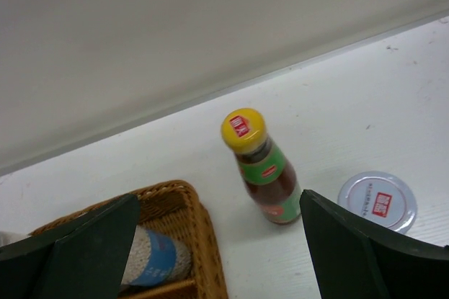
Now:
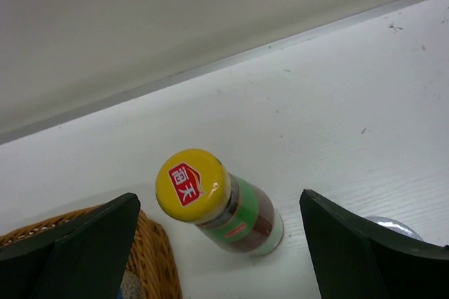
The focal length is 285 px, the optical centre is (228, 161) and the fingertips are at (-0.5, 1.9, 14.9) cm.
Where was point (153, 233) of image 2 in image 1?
[200, 206]
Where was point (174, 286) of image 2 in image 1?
[215, 250]
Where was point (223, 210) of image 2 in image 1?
[259, 148]
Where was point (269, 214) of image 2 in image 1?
[291, 175]
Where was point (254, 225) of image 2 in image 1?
[280, 175]
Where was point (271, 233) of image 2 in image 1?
[292, 193]
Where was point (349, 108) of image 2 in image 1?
[356, 110]
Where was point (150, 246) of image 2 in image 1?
[199, 212]
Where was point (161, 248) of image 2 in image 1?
[205, 219]
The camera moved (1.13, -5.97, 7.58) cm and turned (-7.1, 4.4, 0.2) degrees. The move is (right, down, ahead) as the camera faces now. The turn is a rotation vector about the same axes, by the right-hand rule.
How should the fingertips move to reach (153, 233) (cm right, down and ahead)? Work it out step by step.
Match in image 1: (200, 206)
Lens distortion: small
Without the rotation = (200, 206) rotated by (7.1, -4.4, -0.2) degrees = (178, 171)
Disparity in y = 171 − 233 = -62 px
Pixels from centre = 171 − 161 = 10 px
Depth = (focal length × move down − pixels from centre × move ahead) ÷ disparity = (285 × (-5.97) − 10 × 7.58) ÷ (-62) = (-1701.45 − 75.8) ÷ (-62) = -1777.25 ÷ (-62) = 28.7 cm
Right of the camera = (x − centre x) × depth ÷ focal length = (153 − 228) × 28.7 ÷ 285 = -7.6 cm
Down from the camera = (y − centre y) × depth ÷ focal length = (233 − 161) × 28.7 ÷ 285 = 7.3 cm
From the fingertips = (right, down, depth) − fingertips = (-7.6, 7.3, 28.7) − (-0.5, 1.9, 14.9) = (-7.1, 5.4, 13.8) cm
Between the fingers? no
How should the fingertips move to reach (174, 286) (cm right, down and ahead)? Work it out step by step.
Match in image 1: (215, 250)
Lens distortion: small
Without the rotation = (215, 250) rotated by (7.1, -4.4, -0.2) degrees = (194, 213)
Disparity in y = 213 − 286 = -73 px
Pixels from centre = 213 − 161 = 52 px
Depth = (focal length × move down − pixels from centre × move ahead) ÷ disparity = (285 × (-5.97) − 52 × 7.58) ÷ (-73) = (-1701.45 − 394.16) ÷ (-73) = -2095.61 ÷ (-73) = 28.7 cm
Right of the camera ≈ -5.5 cm
Down from the camera ≈ 12.7 cm
From the fingertips = (right, down, depth) − fingertips = (-5.5, 12.7, 28.7) − (-0.5, 1.9, 14.9) = (-5.0, 10.8, 13.8) cm
Between the fingers? no
